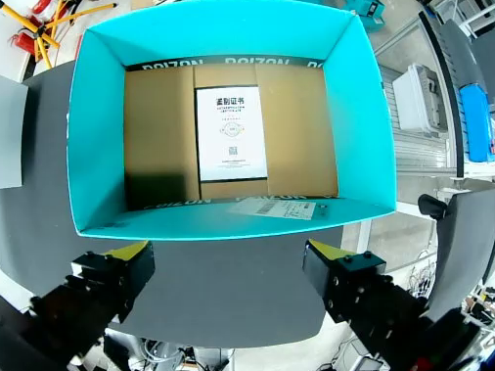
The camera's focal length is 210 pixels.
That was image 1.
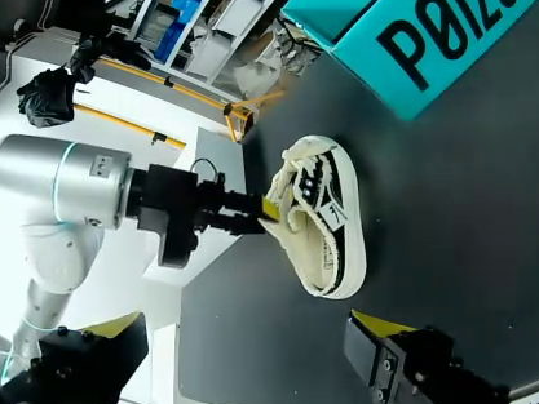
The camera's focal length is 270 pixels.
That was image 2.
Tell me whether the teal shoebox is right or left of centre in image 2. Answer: right
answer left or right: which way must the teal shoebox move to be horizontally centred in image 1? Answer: right
